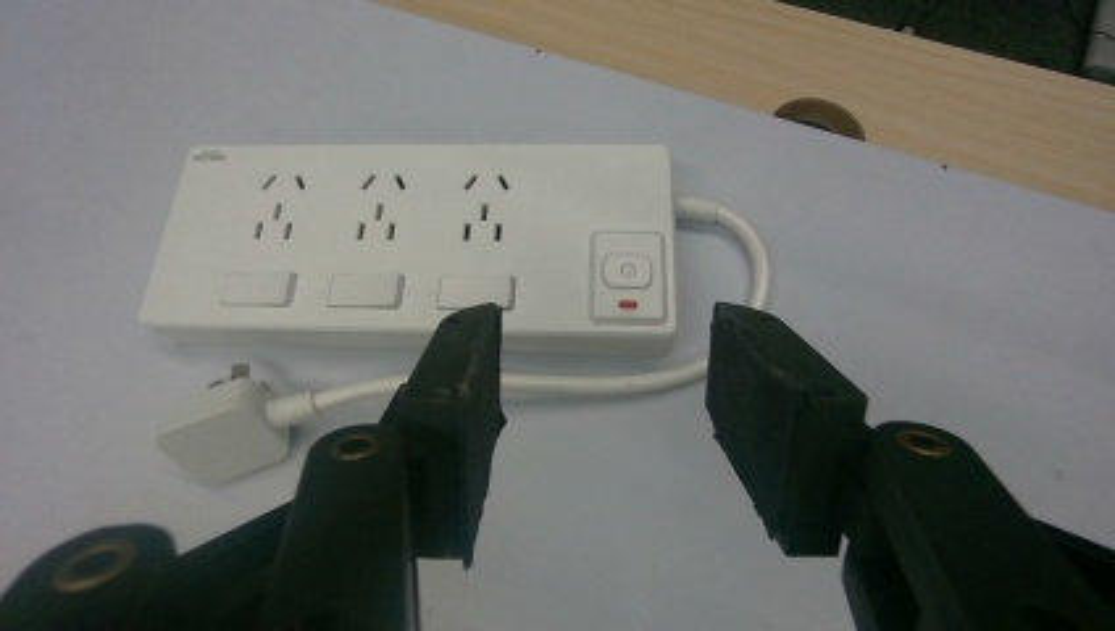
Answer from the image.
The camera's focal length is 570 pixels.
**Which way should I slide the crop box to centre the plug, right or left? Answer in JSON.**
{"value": "left"}

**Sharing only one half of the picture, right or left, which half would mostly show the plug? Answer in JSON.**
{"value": "left"}

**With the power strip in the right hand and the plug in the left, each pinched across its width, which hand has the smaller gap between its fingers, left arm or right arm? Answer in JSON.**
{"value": "left arm"}

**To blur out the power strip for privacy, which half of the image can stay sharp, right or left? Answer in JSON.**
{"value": "right"}

